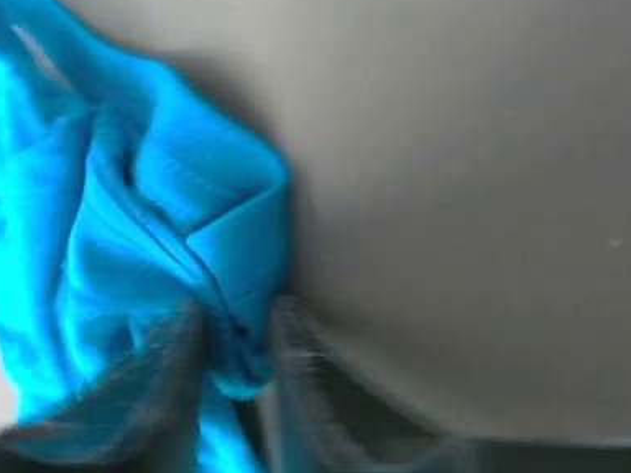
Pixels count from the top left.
Is it pixel (390, 293) or pixel (574, 17) that's farther from the camera? -> pixel (390, 293)
Is it pixel (68, 321) or pixel (301, 174) that's farther from the camera? -> pixel (68, 321)
Is it pixel (408, 25) or pixel (105, 63) that's farther from the camera? -> pixel (105, 63)
What depth does the camera see pixel (625, 150) at in millimetres? Leave out the unit. -> 84
Can you measure pixel (408, 25) to pixel (105, 63) in millimetres? Leave out the unit. -> 90
